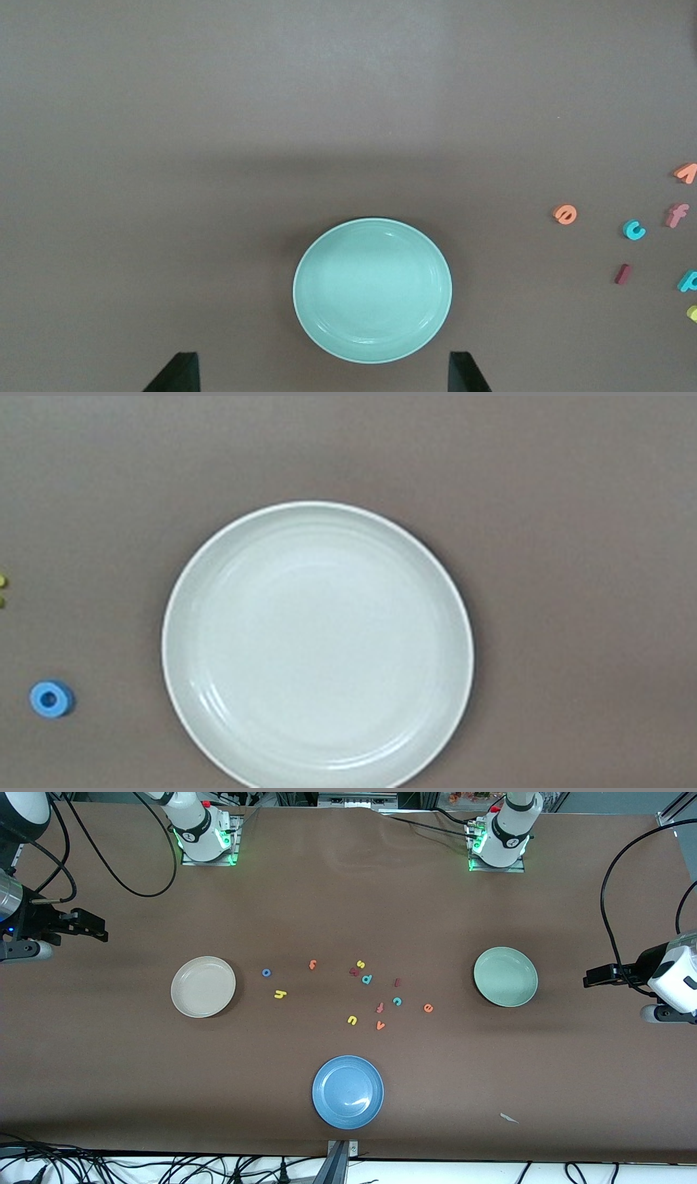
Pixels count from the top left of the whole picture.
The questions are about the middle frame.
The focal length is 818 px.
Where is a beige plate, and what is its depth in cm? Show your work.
Pixel: (319, 652)
Edges: (160, 652), (474, 652)
Apparent size = 474 - 160 = 314 px
Actual size ~ 20.1 cm
Distance = focal length * actual size / apparent size = 818 * 20.1 / 314 = 52.4 cm
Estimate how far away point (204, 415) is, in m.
0.51
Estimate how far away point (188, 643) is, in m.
0.53
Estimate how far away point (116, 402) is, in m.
0.51
